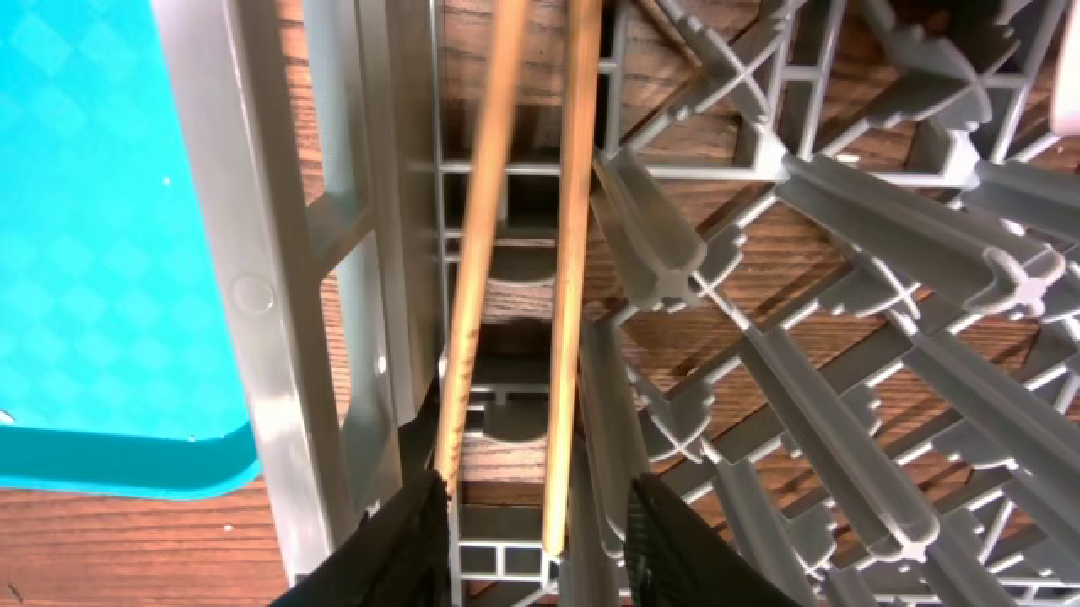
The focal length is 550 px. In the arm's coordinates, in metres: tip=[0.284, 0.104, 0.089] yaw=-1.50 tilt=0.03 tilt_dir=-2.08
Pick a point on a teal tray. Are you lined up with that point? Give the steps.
Teal tray: pixel (102, 253)
Where the gripper would land: (530, 290)
Gap right in the picture ≈ -0.137 m
Gap up in the picture ≈ 0.011 m
Picture right, in the arm's axes = (cos(yaw), sin(yaw)) = (cos(-1.50), sin(-1.50)) = (0.071, -0.997)
Picture up, in the arm's axes = (-sin(yaw), cos(yaw)) = (0.997, 0.071)
Move = gap right * picture right + gap up * picture up = -0.137 * (0.071, -0.997) + 0.011 * (0.997, 0.071) = (0.001, 0.137) m
New position = tip + move = (0.284, 0.104) + (0.001, 0.137) = (0.285, 0.241) m
Distance to move = sqrt(0.001^2 + 0.137^2) = 0.137 m
Lined up (within 0.02 m)? 0.137 >= 0.02, so no
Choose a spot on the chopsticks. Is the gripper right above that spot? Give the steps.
Chopsticks: pixel (574, 253)
Where the gripper would land: (530, 290)
Gap right in the picture ≈ 0.012 m
Gap up in the picture ≈ 0.022 m
Picture right, in the arm's axes = (cos(yaw), sin(yaw)) = (cos(-1.50), sin(-1.50)) = (0.071, -0.997)
Picture up, in the arm's axes = (-sin(yaw), cos(yaw)) = (0.997, 0.071)
Move = gap right * picture right + gap up * picture up = 0.012 * (0.071, -0.997) + 0.022 * (0.997, 0.071) = (0.023, -0.010) m
New position = tip + move = (0.284, 0.104) + (0.023, -0.010) = (0.307, 0.094) m
Distance to move = sqrt(0.023^2 + (-0.010)^2) = 0.025 m
Lined up (within 0.02 m)? 0.025 >= 0.02, so no
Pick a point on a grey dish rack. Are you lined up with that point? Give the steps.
Grey dish rack: pixel (321, 253)
Where the gripper would land: (530, 290)
Gap right in the picture ≈ -0.032 m
Gap up in the picture ≈ 0.043 m
Picture right, in the arm's axes = (cos(yaw), sin(yaw)) = (cos(-1.50), sin(-1.50)) = (0.071, -0.997)
Picture up, in the arm's axes = (-sin(yaw), cos(yaw)) = (0.997, 0.071)
Move = gap right * picture right + gap up * picture up = -0.032 * (0.071, -0.997) + 0.043 * (0.997, 0.071) = (0.041, 0.035) m
New position = tip + move = (0.284, 0.104) + (0.041, 0.035) = (0.325, 0.139) m
Distance to move = sqrt(0.041^2 + 0.035^2) = 0.054 m
Lined up (within 0.02 m)? 0.054 >= 0.02, so no
